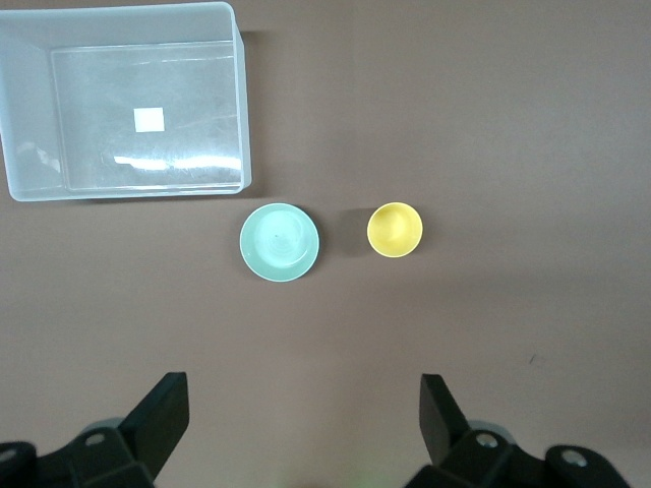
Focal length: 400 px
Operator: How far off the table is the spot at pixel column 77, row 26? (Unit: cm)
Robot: 6.0 centimetres
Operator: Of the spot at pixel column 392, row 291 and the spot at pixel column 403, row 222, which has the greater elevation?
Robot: The spot at pixel column 403, row 222
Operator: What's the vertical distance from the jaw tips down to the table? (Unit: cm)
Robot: 47.4 centimetres
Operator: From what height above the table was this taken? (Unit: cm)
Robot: 62.8 centimetres
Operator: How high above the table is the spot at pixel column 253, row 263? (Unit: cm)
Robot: 2.2 centimetres
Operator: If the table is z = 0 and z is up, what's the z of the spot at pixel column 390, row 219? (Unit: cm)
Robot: 1.8 centimetres
